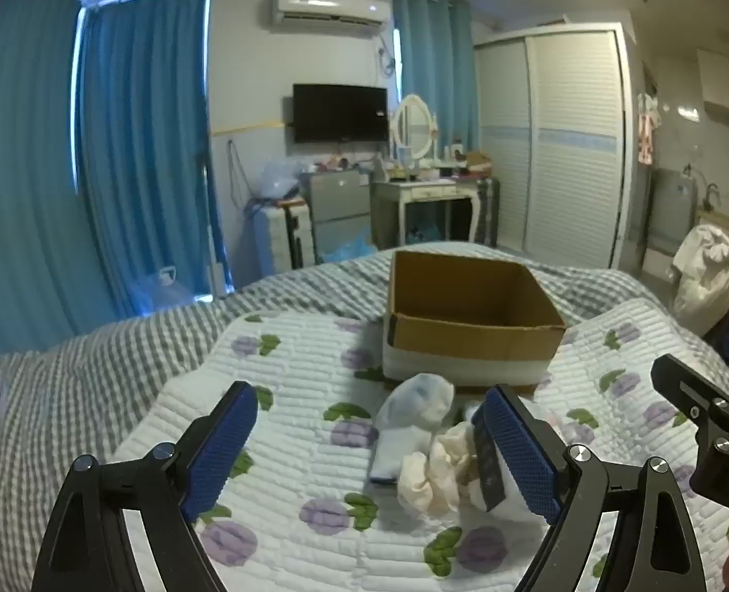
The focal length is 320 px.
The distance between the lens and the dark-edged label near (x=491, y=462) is 22 centimeters.
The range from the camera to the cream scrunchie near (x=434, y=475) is 23 centimeters.
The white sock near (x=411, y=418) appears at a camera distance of 28 centimeters.
